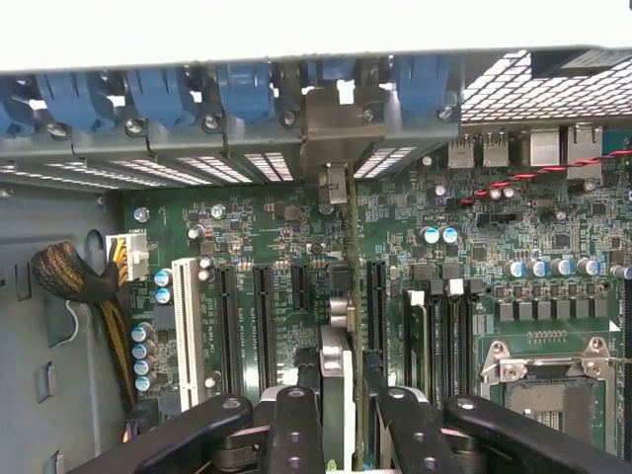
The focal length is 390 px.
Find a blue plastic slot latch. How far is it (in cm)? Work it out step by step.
Pixel: (247, 93)
Opposite edges: (221, 95), (272, 90)
Span in pixels = sqrt((272 - 221)^2 + (95 - 90)^2) = 51 px
True span: about 1.2 cm
Depth = focal length * true span / span in pixels = 390 * 1.2 / 51 = 9.2 cm
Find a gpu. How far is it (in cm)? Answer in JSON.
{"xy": [336, 380], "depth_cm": 13.2}
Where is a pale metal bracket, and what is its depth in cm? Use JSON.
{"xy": [334, 182], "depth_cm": 15.2}
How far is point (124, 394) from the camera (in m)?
0.21
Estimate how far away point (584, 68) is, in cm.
8.0
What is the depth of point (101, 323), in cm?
19.7
